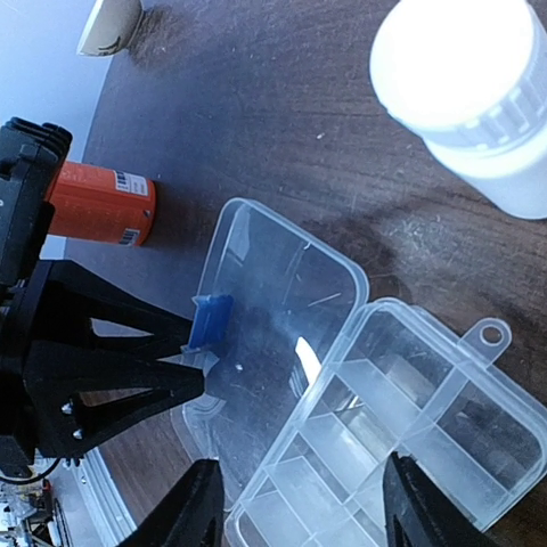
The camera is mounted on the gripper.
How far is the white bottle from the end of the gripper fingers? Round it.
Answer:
10 centimeters
